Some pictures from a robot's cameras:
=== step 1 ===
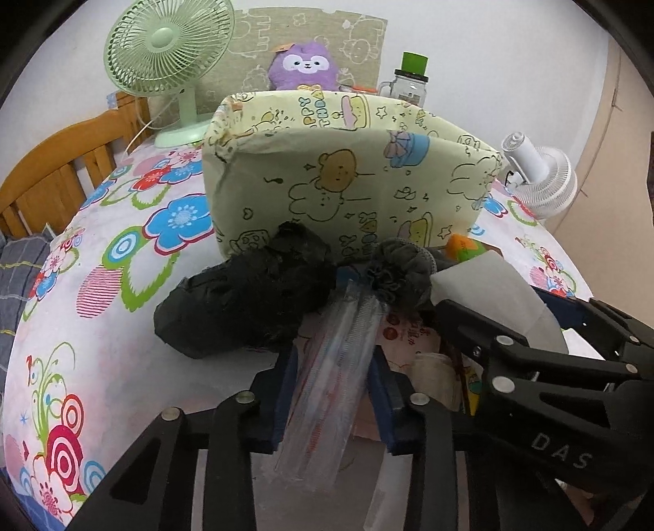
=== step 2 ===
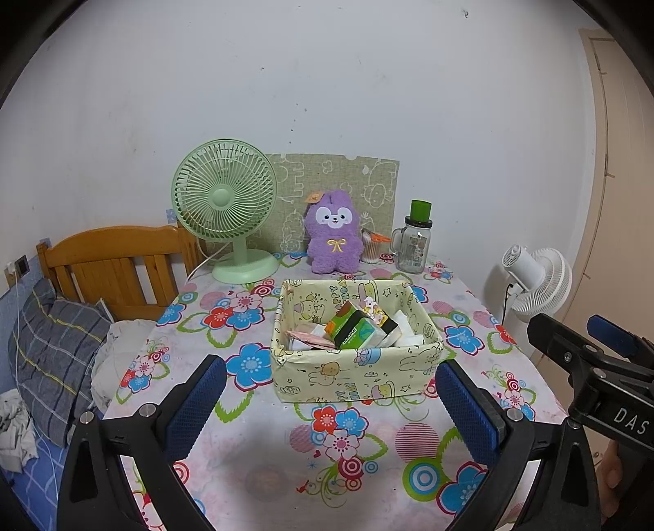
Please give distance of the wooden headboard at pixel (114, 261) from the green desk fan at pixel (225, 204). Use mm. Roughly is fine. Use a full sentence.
Going straight from the wooden headboard at pixel (114, 261) to the green desk fan at pixel (225, 204) covers 596 mm.
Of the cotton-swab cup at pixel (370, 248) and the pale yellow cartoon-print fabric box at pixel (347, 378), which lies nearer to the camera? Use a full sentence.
Checking the cotton-swab cup at pixel (370, 248) against the pale yellow cartoon-print fabric box at pixel (347, 378), the one with less depth is the pale yellow cartoon-print fabric box.
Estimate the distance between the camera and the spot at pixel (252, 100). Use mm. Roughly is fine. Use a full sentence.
The image puts the spot at pixel (252, 100) at a depth of 508 mm.
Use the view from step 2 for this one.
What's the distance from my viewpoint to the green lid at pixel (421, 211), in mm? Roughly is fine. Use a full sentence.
The camera's distance to the green lid at pixel (421, 211) comes out to 569 mm.
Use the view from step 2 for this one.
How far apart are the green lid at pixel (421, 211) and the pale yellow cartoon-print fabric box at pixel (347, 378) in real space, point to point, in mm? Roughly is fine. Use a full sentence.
The straight-line distance between the green lid at pixel (421, 211) and the pale yellow cartoon-print fabric box at pixel (347, 378) is 461 mm.
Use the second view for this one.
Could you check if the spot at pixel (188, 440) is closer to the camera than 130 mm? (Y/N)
Y
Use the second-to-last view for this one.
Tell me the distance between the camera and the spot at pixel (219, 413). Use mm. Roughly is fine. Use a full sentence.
The image puts the spot at pixel (219, 413) at a depth of 66 mm.
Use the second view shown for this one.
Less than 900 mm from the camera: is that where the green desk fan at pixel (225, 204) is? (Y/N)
Y
